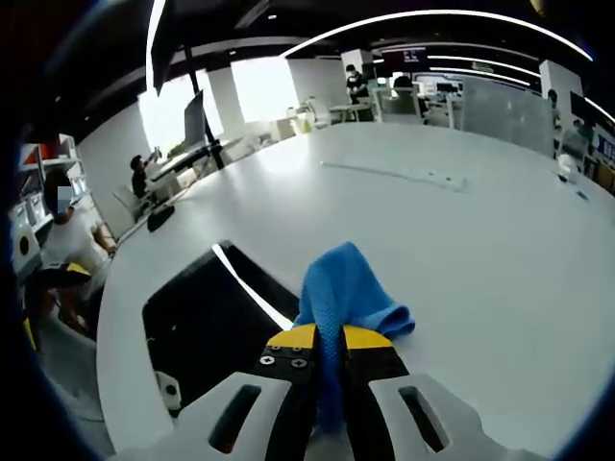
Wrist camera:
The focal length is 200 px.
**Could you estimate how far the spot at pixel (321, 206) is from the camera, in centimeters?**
Close to 27.8 centimeters.

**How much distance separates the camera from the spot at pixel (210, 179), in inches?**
Depth: 23.1 inches.

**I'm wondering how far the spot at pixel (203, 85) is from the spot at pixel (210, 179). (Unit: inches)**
Roughly 186.8 inches.

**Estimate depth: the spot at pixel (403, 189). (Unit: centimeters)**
The depth is 27.7 centimeters.

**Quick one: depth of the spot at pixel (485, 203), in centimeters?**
21.6 centimeters.

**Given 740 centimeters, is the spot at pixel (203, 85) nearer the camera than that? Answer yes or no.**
yes

